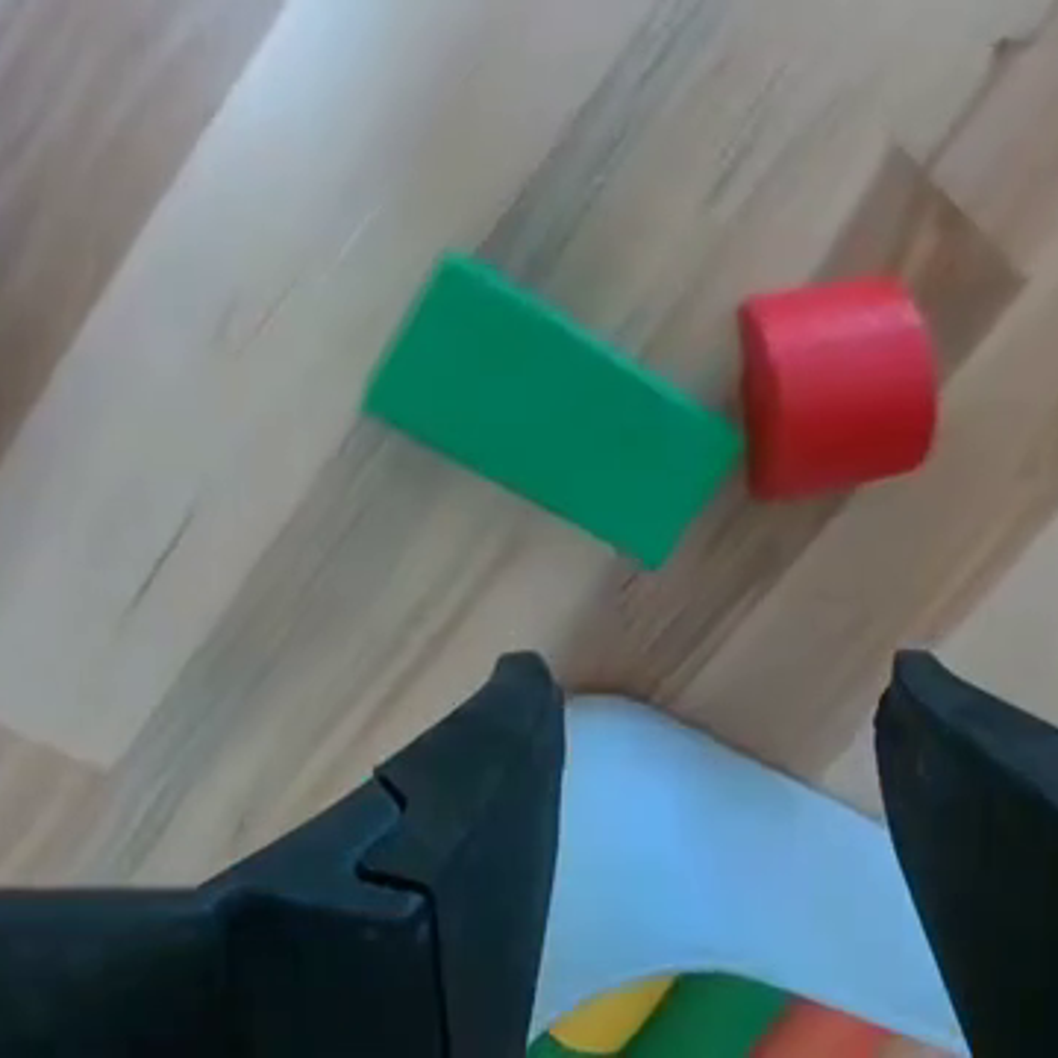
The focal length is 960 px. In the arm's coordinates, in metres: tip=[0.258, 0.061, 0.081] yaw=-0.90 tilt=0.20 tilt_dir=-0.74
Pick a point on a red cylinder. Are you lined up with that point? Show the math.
Red cylinder: pixel (836, 383)
Spot straight below the gripper: (615, 536)
Gap right in the image ≈ 0.037 m
Gap up in the image ≈ 0.027 m
Image right, in the arm's axes = (cos(yaw), sin(yaw)) = (cos(-0.90), sin(-0.90)) = (0.622, -0.783)
Image up, in the arm's axes = (-sin(yaw), cos(yaw)) = (0.783, 0.622)
Move = gap right × image right + gap up × image up = 0.037 × (0.622, -0.783) + 0.027 × (0.783, 0.622) = (0.044, -0.012) m
New position = tip + move = (0.258, 0.061) + (0.044, -0.012) = (0.302, 0.049) m
Length of the move = √(0.044² + (-0.012)²) = 0.046 m
Lined up (within 0.02 m)? 0.046 ≥ 0.02, so no
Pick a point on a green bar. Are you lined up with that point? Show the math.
Green bar: pixel (553, 407)
Spot straight below the gripper: (615, 536)
Gap right in the image ≈ -0.010 m
Gap up in the image ≈ 0.024 m
Image right, in the arm's axes = (cos(yaw), sin(yaw)) = (cos(-0.90), sin(-0.90)) = (0.622, -0.783)
Image up, in the arm's axes = (-sin(yaw), cos(yaw)) = (0.783, 0.622)
Move = gap right × image right + gap up × image up = -0.010 × (0.622, -0.783) + 0.024 × (0.783, 0.622) = (0.013, 0.023) m
New position = tip + move = (0.258, 0.061) + (0.013, 0.023) = (0.271, 0.084) m
Length of the move = √(0.013² + 0.023²) = 0.026 m
Lined up (within 0.02 m)? 0.026 ≥ 0.02, so no
